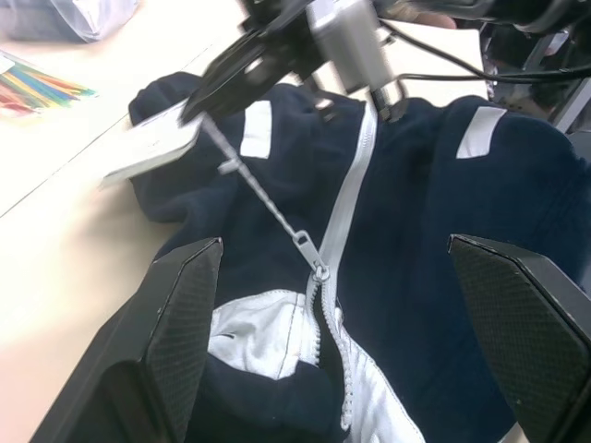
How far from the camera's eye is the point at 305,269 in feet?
0.738

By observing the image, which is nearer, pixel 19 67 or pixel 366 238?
pixel 366 238

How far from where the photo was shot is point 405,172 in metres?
0.279

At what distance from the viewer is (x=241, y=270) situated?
0.224 metres

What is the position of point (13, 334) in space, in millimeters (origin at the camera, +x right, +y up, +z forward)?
(-180, -71, 229)

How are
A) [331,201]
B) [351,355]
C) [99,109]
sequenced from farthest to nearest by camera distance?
[99,109] → [331,201] → [351,355]

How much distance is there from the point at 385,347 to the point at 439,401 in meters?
0.038

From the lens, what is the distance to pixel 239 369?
0.179 metres

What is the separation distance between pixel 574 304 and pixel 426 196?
0.211 m

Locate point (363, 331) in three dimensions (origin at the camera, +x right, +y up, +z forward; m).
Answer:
(0.040, -0.064, 0.213)

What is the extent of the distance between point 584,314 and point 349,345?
0.149m

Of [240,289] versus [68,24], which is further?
[68,24]

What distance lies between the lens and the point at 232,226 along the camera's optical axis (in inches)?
9.48

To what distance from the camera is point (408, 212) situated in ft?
0.860

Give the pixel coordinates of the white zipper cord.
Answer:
[270,202]

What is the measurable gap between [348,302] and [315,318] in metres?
0.028

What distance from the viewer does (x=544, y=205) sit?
222 millimetres

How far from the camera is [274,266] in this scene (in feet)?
0.741
